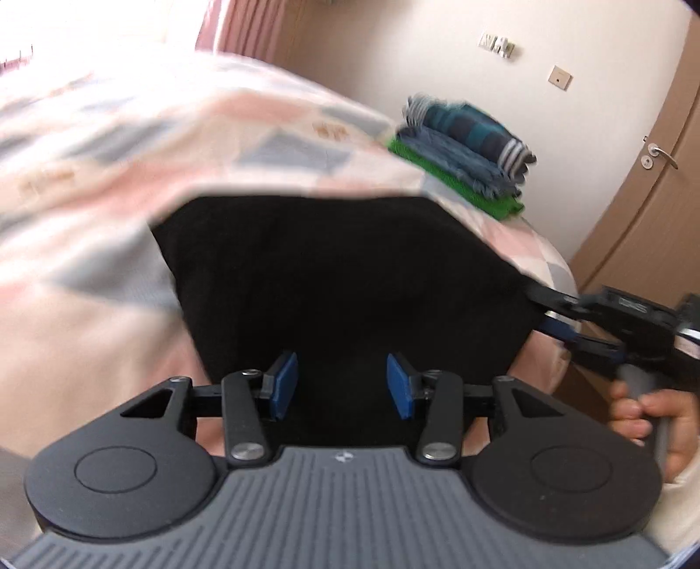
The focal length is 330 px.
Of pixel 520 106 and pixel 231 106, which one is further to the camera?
pixel 520 106

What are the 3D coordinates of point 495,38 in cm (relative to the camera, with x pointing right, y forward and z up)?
(72.1, 111.5, 117.0)

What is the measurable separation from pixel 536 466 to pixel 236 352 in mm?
161

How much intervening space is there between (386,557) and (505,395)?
0.060 meters

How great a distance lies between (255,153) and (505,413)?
0.438 metres

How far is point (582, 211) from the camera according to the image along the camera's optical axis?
3.865ft

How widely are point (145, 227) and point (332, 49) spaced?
2.024 m

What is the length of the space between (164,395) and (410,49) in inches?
74.72

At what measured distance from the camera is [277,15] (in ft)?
4.753

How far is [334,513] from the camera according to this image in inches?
1.79

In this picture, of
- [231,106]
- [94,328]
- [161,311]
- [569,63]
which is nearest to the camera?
[94,328]

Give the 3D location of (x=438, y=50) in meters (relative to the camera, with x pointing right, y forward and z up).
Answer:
(0.478, 1.329, 1.200)

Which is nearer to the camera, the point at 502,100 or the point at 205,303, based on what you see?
the point at 205,303

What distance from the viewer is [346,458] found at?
0.061 m

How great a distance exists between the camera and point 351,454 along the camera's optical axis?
63 millimetres

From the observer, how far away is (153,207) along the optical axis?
28.7 centimetres

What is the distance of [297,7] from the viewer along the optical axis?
1.483 m

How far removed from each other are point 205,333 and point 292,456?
0.448ft

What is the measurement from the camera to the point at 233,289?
196 mm

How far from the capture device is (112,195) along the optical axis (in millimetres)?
285

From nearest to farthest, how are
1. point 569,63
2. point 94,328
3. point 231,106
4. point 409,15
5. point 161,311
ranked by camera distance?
point 94,328, point 161,311, point 231,106, point 569,63, point 409,15

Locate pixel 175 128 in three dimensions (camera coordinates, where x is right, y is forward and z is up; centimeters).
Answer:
(-25.3, 39.7, 22.7)

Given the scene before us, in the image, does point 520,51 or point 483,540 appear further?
point 520,51
